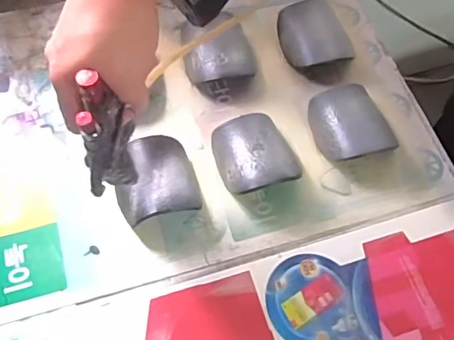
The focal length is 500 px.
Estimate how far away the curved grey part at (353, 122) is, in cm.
56.4
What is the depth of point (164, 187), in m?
0.507
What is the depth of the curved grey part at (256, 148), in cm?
54.2
